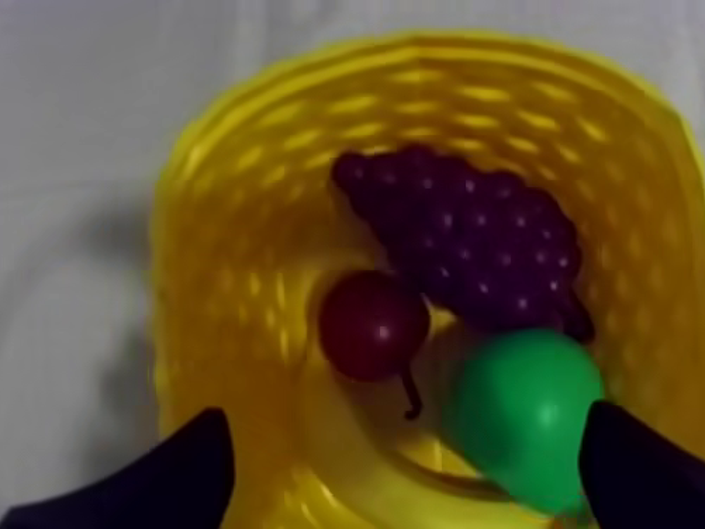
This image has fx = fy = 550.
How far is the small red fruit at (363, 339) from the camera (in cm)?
24.3
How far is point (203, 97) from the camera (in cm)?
29.5
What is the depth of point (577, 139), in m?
0.213
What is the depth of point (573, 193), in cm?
23.4
